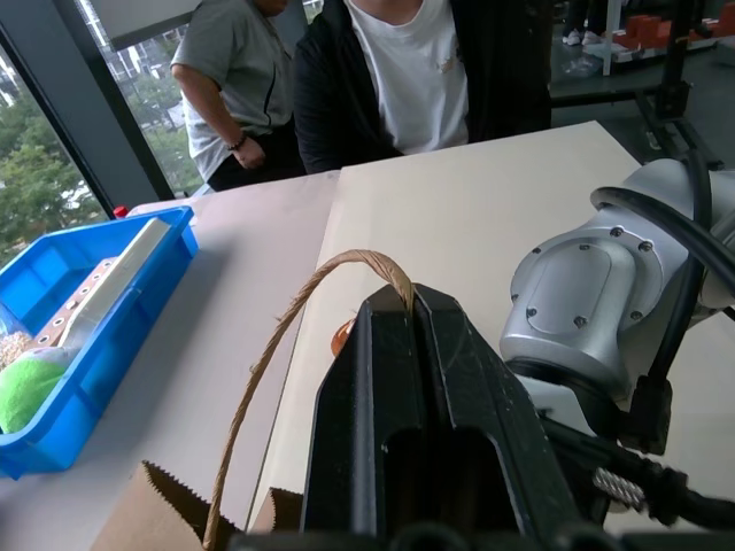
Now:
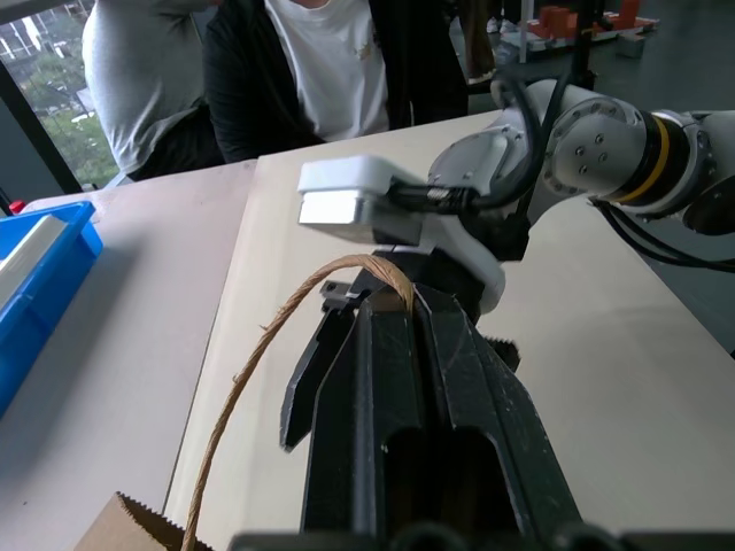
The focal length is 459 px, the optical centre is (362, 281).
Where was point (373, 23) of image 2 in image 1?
[457, 38]
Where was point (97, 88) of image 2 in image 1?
[193, 104]
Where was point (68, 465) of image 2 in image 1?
[168, 446]
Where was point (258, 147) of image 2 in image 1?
[339, 159]
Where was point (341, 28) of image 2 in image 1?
[425, 43]
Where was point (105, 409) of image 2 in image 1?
[200, 397]
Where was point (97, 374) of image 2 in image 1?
[193, 365]
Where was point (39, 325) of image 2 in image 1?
[144, 317]
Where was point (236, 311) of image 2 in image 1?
[321, 314]
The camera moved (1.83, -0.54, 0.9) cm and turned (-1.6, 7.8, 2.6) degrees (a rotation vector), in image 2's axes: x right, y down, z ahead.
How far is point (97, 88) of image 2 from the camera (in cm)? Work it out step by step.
Match in image 1: (193, 104)
Lens distortion: small
Corrected for the turn = (193, 104) rotated by (1.6, -7.8, -2.6) degrees = (106, 87)
Shift in x = 106 - 97 = 9 px, too small to triangulate
Depth ≈ 102.5 cm
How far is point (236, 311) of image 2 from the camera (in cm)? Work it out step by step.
Match in image 1: (321, 314)
Lens distortion: small
Corrected for the turn = (321, 314) rotated by (1.6, -7.8, -2.6) degrees = (258, 305)
Shift in x = 258 - 236 = 22 px
Pixels from centre = 258 - 362 = -104 px
Depth = (focal length * move right - pixels from centre * move ahead) / shift = (459 * 1.83 - (-104) * 0.9) / 22 = (839.97 - (-93.6)) / 22 = 933.57 / 22 = 42.4 cm
